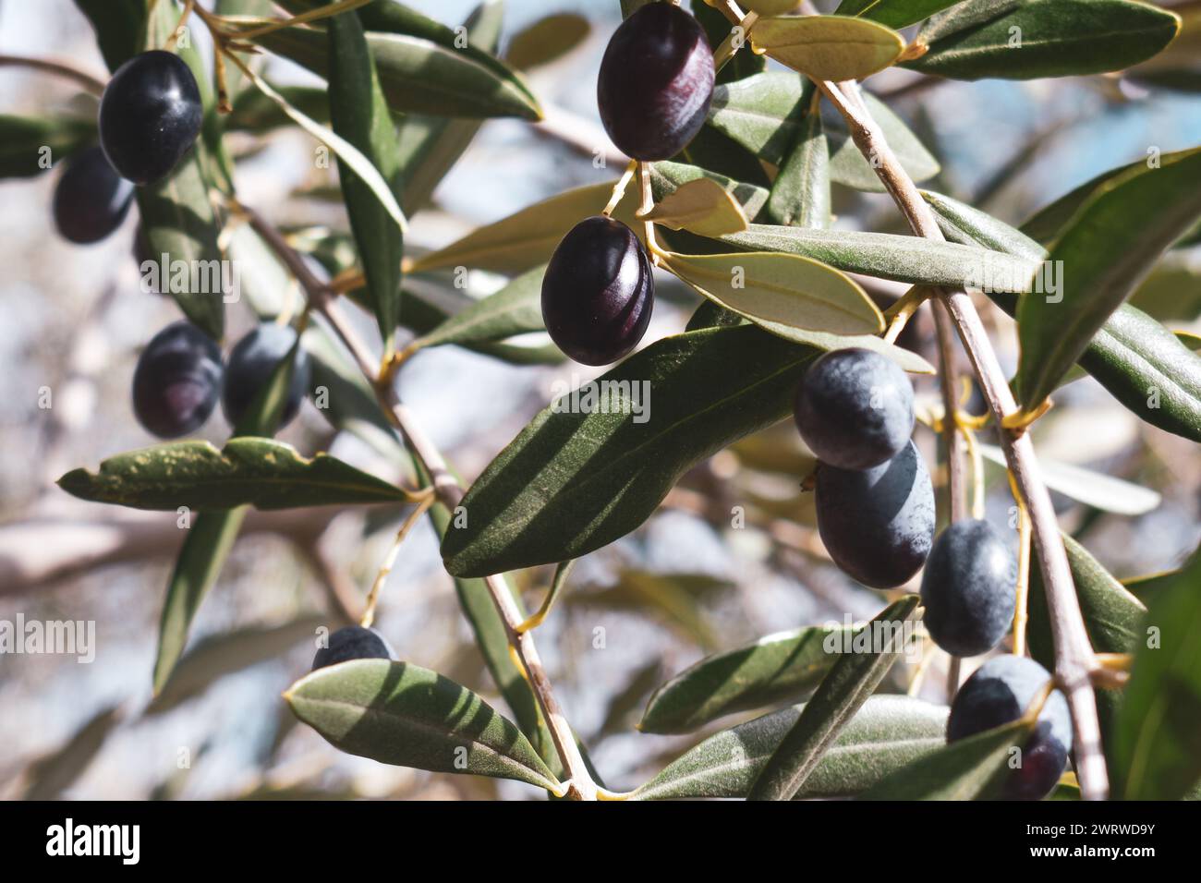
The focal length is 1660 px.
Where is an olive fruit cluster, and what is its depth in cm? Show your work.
Pixel: (866, 465)
Edges: (842, 350), (892, 586)
Span in the image = √((892 − 842)² + (586 − 350)²) = 241 px
Real span ≈ 3.1 cm
Distance from the camera = focal length × real span ÷ span in the image = 1660 × 3.1 ÷ 241 = 21.4 cm
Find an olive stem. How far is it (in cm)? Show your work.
Pixel: (1013, 447)
Edges: (855, 87), (1105, 793)
Span in the image = √((1105 − 855)² + (793 − 87)²) = 749 px
Real span ≈ 9.2 cm
Distance from the camera = focal length × real span ÷ span in the image = 1660 × 9.2 ÷ 749 = 20.4 cm
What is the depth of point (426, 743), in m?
0.233
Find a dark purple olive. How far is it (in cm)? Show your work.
Pixel: (599, 292)
Edges: (591, 364), (604, 218)
Span in the image = √((604 − 591)² + (364 − 218)²) = 147 px
Real span ≈ 2.0 cm
Distance from the camera = focal length × real span ÷ span in the image = 1660 × 2.0 ÷ 147 = 22.6 cm
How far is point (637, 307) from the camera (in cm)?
22.4
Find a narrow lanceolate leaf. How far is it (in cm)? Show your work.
Pixel: (623, 448)
Edges: (445, 563), (792, 344)
Span in the image = √((792 − 445)² + (563 − 344)²) = 410 px
Real span ≈ 5.5 cm
Distance from the camera = focal length × real span ÷ span in the image = 1660 × 5.5 ÷ 410 = 22.3 cm
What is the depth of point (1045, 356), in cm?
20.6
